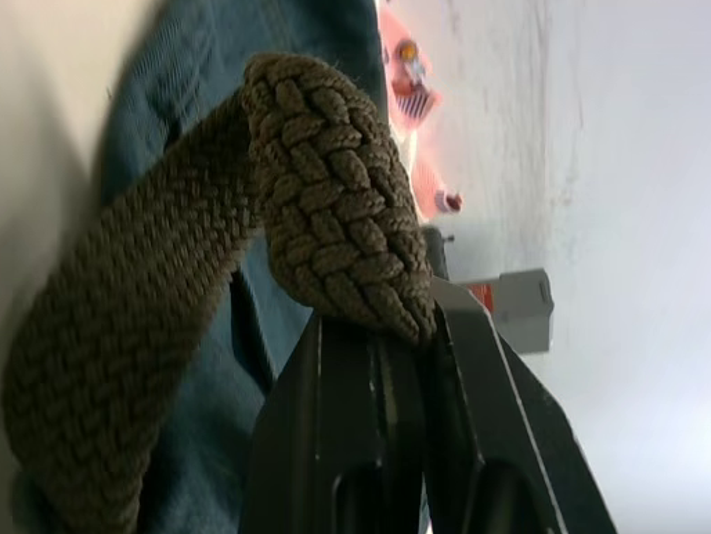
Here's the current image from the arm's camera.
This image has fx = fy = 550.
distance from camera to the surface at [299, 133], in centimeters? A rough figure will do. It's about 8 cm away.
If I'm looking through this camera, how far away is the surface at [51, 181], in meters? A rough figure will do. 0.11 m or so.
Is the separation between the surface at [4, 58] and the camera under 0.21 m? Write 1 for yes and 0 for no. 1
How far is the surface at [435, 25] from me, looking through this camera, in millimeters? It's about 617 mm away.
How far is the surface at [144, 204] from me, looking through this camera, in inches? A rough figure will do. I'd estimate 4 in.
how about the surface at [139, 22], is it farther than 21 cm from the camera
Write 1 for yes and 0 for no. 0
